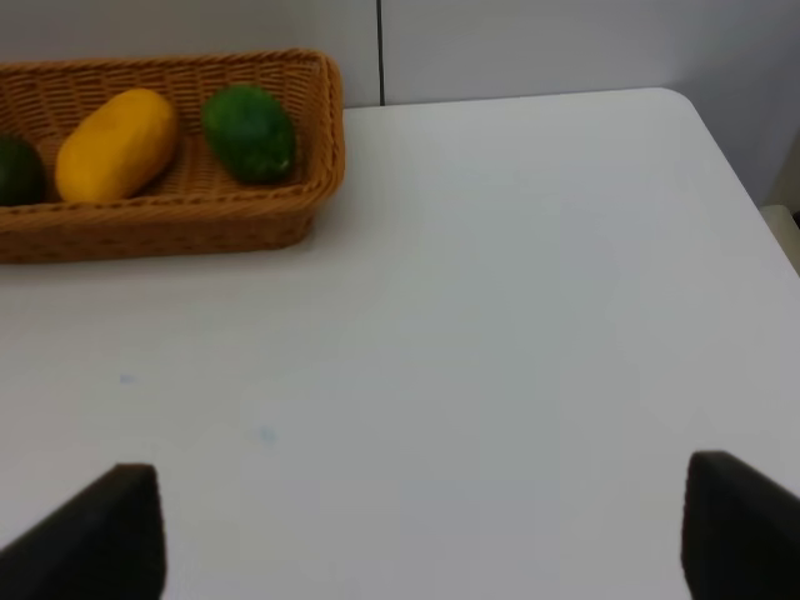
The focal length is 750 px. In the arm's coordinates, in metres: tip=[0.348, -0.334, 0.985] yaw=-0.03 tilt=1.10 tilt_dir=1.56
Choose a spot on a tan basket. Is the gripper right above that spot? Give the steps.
Tan basket: at (189, 219)
Going straight down, the gripper lands: below the image
Gap right in the image ≈ -0.147 m
Gap up in the image ≈ 0.310 m
Image right, in the arm's axes = (cos(yaw), sin(yaw)) = (cos(-0.03), sin(-0.03)) = (1.000, -0.030)
Image up, in the arm's axes = (-sin(yaw), cos(yaw)) = (0.030, 1.000)
Move = gap right × image right + gap up × image up = -0.147 × (1.000, -0.030) + 0.310 × (0.030, 1.000) = (-0.138, 0.314) m
Goal = tip + move = (0.348, -0.334) + (-0.138, 0.314) = (0.210, -0.020) m
Distance to move = √((-0.138)² + 0.314²) = 0.343 m
Lined up (within 0.02 m)? 0.343 ≥ 0.02, so no
